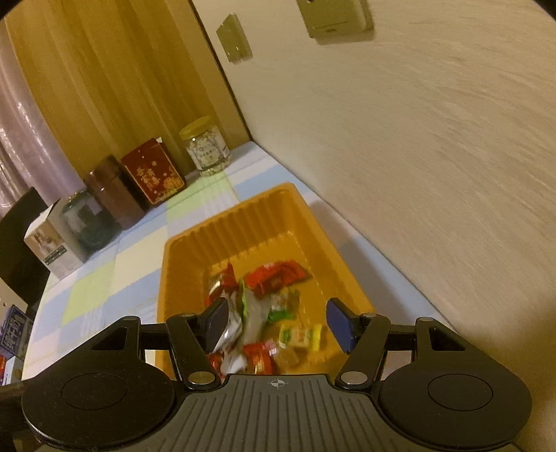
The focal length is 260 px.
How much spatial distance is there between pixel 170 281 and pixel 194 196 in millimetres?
334

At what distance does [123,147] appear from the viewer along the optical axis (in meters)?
0.60

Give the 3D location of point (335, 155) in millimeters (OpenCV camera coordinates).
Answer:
(71, -103, 296)

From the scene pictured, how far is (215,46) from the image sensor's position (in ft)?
1.69

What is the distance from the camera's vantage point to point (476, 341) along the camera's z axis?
17.6 centimetres

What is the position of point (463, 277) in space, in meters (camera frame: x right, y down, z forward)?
(0.152, 0.030, 0.172)

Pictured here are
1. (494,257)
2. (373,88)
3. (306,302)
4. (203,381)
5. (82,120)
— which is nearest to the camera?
(203,381)

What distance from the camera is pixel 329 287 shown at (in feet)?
0.88

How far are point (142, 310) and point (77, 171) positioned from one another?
1.677ft

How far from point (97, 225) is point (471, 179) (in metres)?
0.77

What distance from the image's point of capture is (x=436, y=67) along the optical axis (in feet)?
0.33

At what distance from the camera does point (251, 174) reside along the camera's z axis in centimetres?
57.4

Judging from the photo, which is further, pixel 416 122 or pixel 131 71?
pixel 131 71

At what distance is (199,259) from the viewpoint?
391 millimetres

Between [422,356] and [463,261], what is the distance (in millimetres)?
147

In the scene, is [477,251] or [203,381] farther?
[477,251]

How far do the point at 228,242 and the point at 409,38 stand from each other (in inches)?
13.46

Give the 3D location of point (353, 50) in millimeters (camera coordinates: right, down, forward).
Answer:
(59, -145, 154)

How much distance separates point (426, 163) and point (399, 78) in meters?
0.06

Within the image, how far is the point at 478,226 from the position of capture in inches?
5.33

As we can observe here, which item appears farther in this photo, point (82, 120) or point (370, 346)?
point (82, 120)

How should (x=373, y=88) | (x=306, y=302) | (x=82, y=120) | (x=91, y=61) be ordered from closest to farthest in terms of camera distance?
(x=373, y=88) → (x=306, y=302) → (x=91, y=61) → (x=82, y=120)

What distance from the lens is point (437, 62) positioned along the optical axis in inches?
3.85
